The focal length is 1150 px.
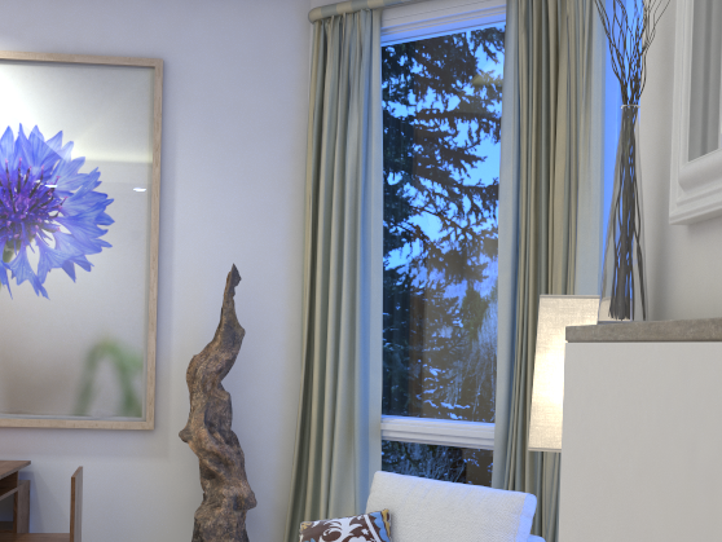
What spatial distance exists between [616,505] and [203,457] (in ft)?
9.30

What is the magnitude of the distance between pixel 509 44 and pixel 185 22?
4.49 ft

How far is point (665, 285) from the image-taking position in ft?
5.86

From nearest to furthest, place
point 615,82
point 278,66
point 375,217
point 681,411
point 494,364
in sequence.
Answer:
point 681,411 < point 615,82 < point 494,364 < point 375,217 < point 278,66

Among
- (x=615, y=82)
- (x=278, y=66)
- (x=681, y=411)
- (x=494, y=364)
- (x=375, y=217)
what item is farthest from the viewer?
(x=278, y=66)

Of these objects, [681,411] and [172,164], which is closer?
[681,411]

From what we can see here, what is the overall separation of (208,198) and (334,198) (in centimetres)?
54

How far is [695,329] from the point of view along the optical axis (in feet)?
4.51

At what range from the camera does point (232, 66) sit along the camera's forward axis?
466 centimetres

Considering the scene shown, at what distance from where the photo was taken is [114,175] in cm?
459

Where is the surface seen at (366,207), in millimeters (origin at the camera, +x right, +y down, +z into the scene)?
(23, -237, 4381)

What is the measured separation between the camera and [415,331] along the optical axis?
435cm

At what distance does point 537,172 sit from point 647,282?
2099 millimetres

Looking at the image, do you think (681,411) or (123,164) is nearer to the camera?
(681,411)

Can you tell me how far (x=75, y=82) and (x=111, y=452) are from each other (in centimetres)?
146

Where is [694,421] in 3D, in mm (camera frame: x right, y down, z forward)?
(401, 180, 1362)

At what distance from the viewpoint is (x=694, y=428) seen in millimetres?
1360

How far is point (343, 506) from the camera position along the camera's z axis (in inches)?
171

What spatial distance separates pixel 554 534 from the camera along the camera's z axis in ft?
12.0

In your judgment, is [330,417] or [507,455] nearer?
[507,455]

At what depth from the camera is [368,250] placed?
437 cm

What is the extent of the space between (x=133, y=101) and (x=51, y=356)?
106cm

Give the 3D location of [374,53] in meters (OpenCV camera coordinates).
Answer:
(0.05, -0.82, 4.42)
